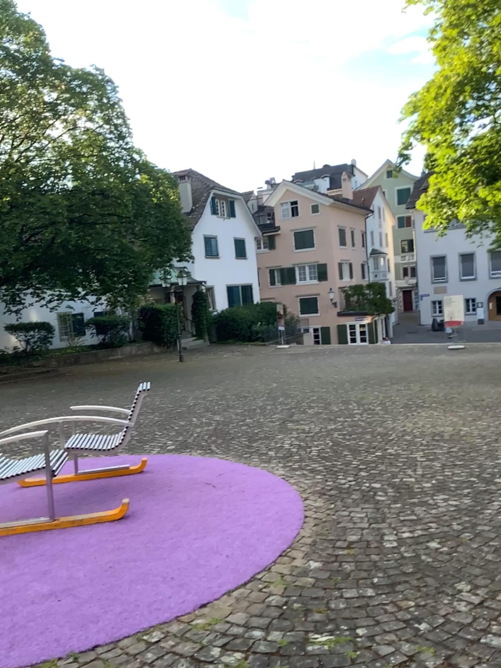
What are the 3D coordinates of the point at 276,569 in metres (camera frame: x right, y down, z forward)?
(0.15, 1.34, 3.08)

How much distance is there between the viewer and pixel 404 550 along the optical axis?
3162 mm

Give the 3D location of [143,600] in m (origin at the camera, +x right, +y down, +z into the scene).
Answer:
(-0.53, 1.37, 2.77)

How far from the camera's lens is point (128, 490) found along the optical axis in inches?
184

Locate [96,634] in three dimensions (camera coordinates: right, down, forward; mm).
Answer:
(-678, 1364, 2459)

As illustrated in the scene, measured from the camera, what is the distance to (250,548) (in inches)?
132

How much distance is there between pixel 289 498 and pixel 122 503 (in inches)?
50.9

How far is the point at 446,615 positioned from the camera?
7.94ft

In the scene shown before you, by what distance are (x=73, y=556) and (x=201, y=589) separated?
3.26 feet

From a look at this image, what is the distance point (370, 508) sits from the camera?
12.9ft

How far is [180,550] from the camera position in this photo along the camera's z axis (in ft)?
11.1

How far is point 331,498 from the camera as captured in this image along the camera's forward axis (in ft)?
13.9

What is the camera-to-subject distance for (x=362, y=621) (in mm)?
2447

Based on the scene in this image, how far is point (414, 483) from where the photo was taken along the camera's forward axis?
14.5 feet
